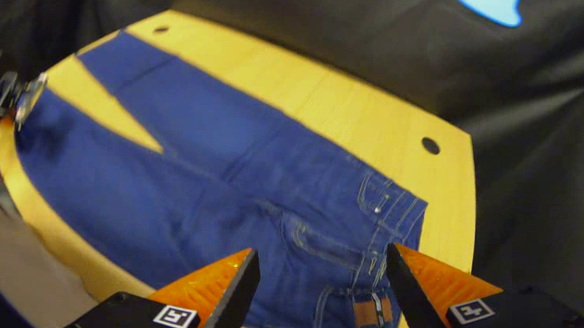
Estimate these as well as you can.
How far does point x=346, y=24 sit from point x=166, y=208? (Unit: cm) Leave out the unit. 54.9
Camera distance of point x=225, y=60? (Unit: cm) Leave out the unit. 58.1
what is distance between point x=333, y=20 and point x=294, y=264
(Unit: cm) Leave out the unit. 55.8
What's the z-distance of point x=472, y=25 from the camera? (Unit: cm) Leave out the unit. 35.5
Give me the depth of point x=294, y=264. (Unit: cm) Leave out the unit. 32.4
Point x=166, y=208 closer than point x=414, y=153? Yes
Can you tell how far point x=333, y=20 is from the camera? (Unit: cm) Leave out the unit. 48.7
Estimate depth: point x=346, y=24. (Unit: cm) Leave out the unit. 48.2
